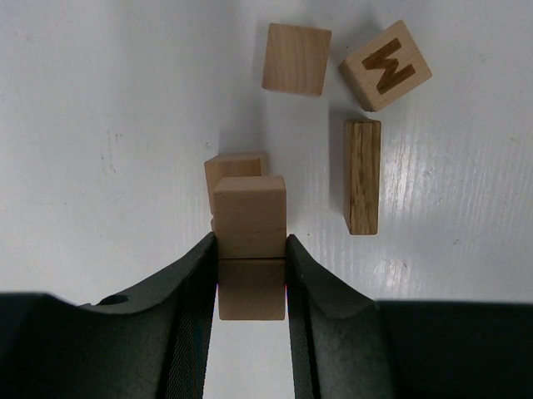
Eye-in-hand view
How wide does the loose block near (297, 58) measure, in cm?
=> Just about 3.0 centimetres.
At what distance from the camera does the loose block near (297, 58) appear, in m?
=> Maybe 0.154 metres.
